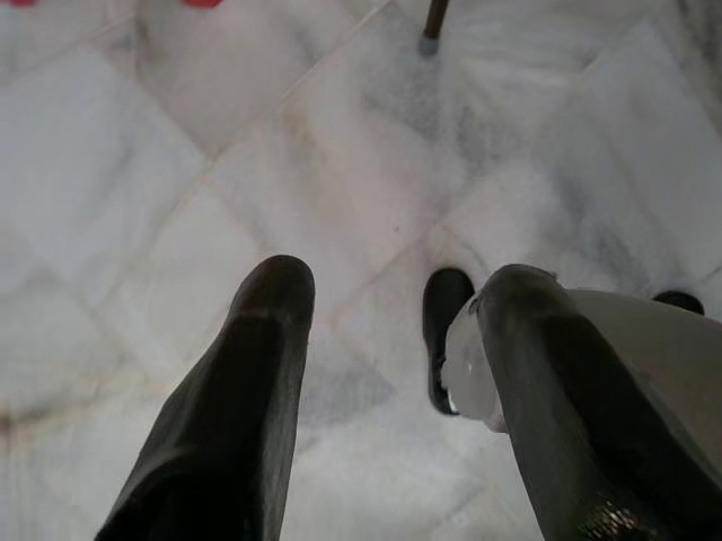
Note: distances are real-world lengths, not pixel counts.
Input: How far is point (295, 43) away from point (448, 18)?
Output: Roughly 212 millimetres.
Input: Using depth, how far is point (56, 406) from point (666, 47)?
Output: The distance is about 998 millimetres.
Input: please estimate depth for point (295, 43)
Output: 631 millimetres, roughly.
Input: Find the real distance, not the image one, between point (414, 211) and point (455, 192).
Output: approx 61 millimetres
